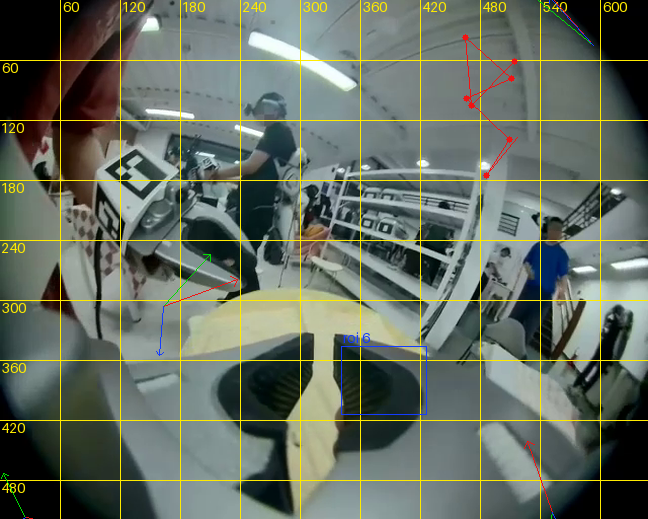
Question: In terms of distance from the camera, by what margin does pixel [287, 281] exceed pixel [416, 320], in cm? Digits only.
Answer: 53

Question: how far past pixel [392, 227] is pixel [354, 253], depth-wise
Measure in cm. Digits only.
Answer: 40

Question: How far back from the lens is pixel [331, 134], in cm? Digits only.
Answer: 286

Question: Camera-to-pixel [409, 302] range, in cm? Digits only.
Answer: 211

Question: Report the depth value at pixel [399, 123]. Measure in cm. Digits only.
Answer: 188

